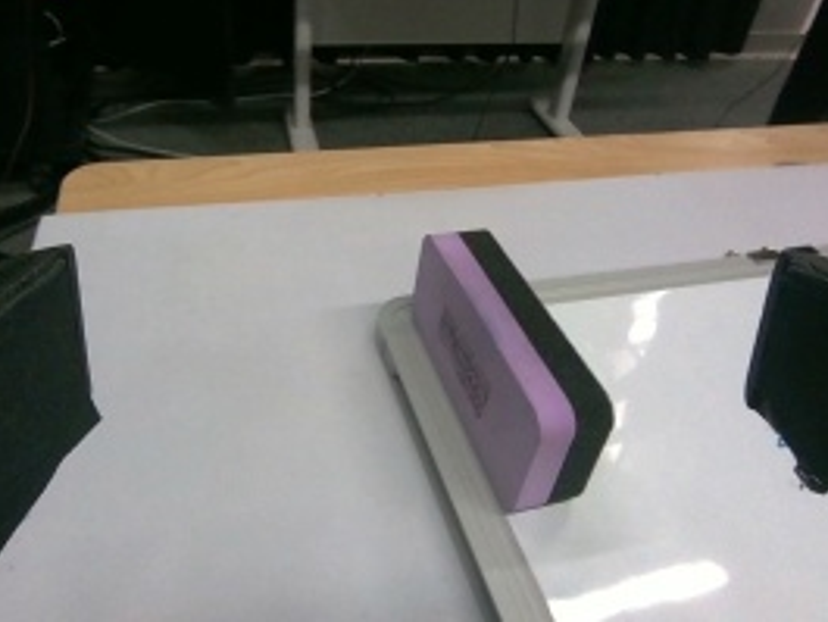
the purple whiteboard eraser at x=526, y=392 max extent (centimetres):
11
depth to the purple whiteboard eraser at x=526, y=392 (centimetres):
22
